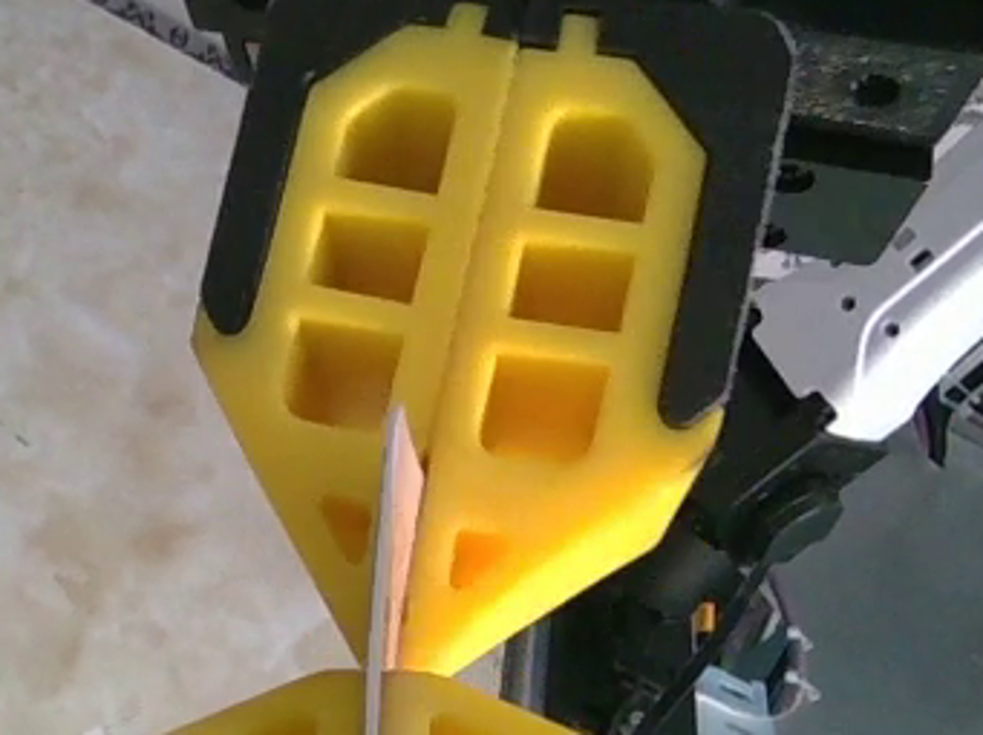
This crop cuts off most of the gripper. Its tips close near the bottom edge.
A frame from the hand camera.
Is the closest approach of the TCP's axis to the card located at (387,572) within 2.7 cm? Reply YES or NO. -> YES.
